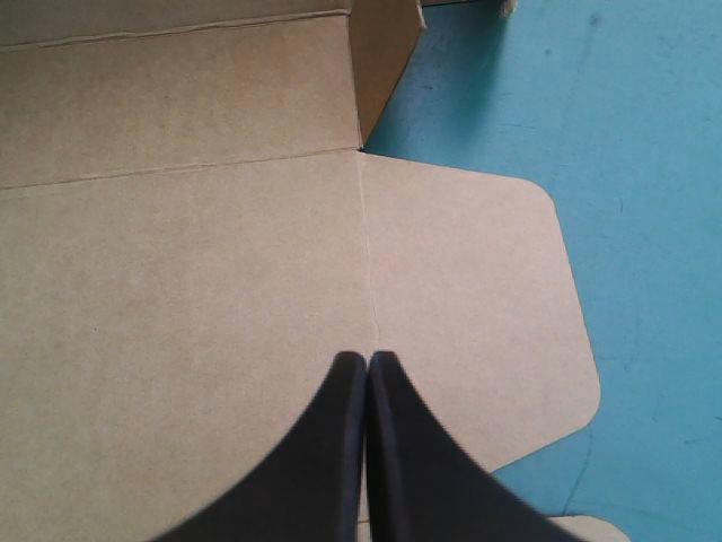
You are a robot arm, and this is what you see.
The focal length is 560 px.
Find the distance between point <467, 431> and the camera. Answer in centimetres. ~24.9 centimetres
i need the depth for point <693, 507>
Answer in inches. ~9.3 inches
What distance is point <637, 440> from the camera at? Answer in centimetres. ~24.6 centimetres
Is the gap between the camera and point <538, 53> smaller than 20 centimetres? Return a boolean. false
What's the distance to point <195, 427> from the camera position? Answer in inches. ~10.0 inches
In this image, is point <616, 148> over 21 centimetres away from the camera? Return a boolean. true
